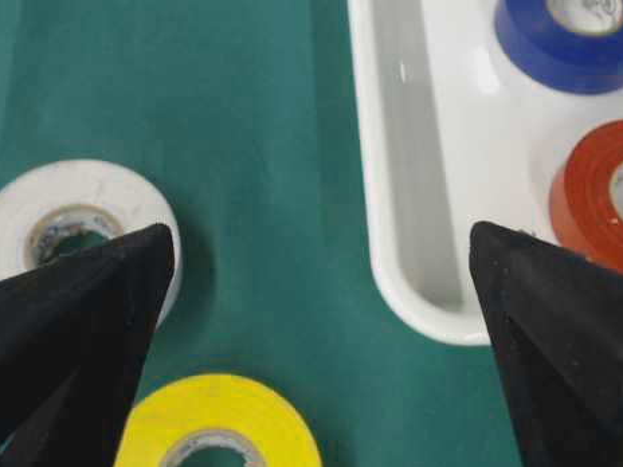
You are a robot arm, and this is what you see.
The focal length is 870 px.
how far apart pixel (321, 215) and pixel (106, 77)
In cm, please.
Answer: Looks like 10.8 centimetres.
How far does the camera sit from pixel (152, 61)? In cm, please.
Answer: 37.0 centimetres, roughly.
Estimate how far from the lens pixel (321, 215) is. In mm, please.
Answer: Looks like 346 millimetres.
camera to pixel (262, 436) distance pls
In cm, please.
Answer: 29.2 centimetres or so.
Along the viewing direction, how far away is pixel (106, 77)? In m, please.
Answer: About 0.365 metres.
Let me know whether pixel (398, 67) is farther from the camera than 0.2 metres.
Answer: Yes
